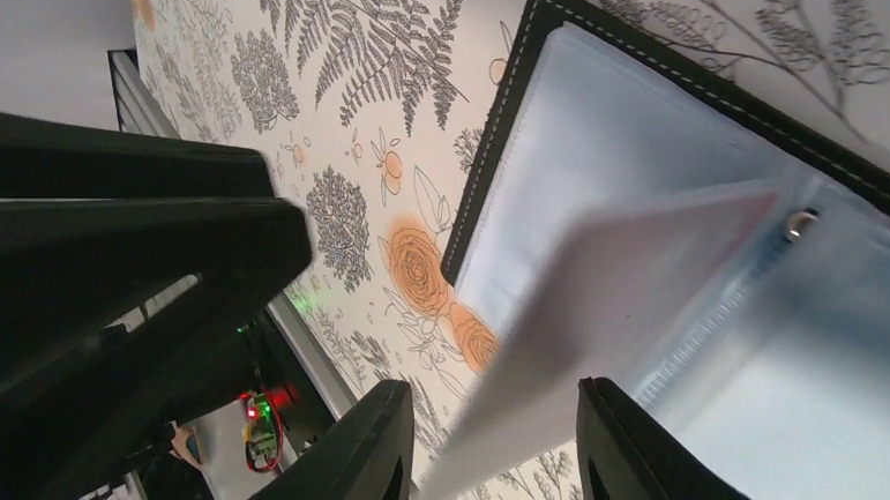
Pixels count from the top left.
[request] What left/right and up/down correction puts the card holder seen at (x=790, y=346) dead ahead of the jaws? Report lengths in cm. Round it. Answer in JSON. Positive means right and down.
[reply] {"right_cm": 6, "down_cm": -1}
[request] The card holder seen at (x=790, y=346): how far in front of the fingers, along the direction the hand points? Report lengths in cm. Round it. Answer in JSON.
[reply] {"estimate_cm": 1}
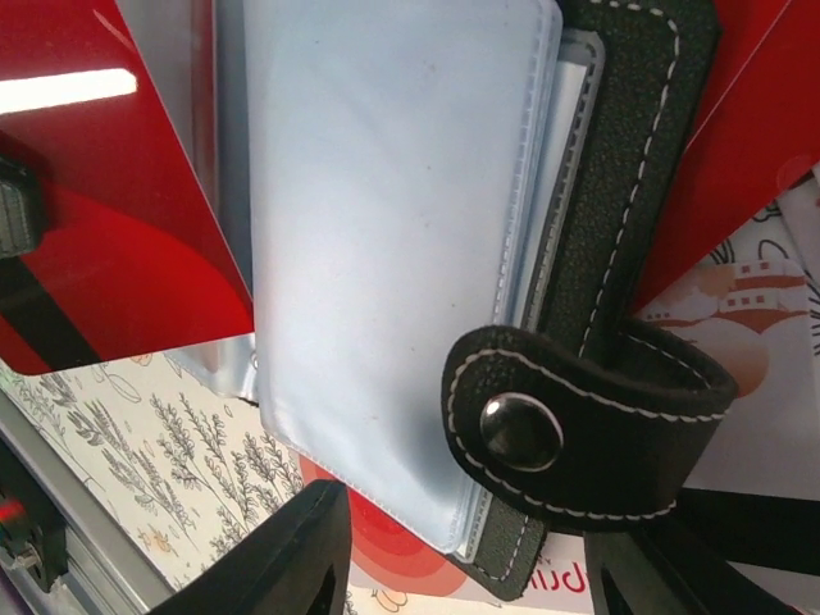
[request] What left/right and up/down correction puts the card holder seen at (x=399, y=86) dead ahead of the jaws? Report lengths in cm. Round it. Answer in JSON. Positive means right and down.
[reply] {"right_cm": -1, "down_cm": -7}
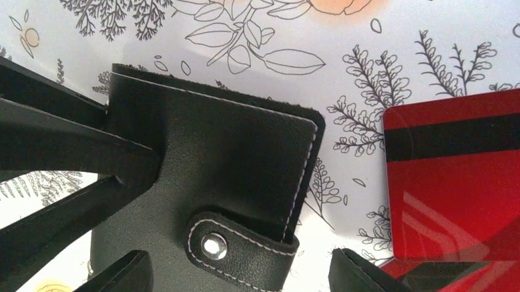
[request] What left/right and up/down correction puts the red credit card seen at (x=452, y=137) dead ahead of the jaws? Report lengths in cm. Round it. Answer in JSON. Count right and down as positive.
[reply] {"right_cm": 7, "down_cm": -4}
